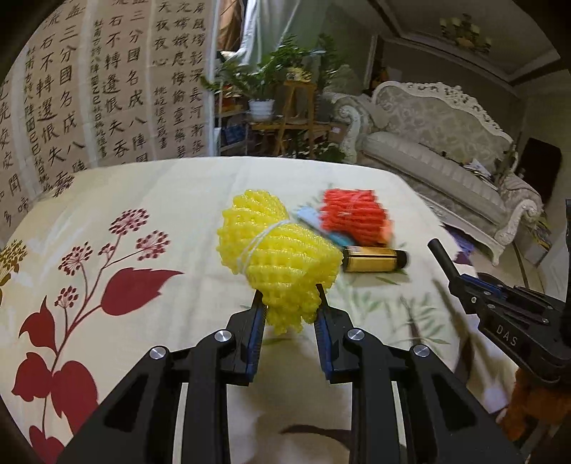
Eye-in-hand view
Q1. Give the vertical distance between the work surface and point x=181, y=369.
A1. about 73 mm

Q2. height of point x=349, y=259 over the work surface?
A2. about 17 mm

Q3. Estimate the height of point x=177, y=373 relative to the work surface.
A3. about 71 mm

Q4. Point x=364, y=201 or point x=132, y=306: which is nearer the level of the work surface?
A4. point x=132, y=306

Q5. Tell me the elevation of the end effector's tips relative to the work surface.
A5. about 39 mm

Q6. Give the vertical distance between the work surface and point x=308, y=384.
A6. about 0 mm

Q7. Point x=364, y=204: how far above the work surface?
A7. about 50 mm

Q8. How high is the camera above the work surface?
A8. about 152 mm

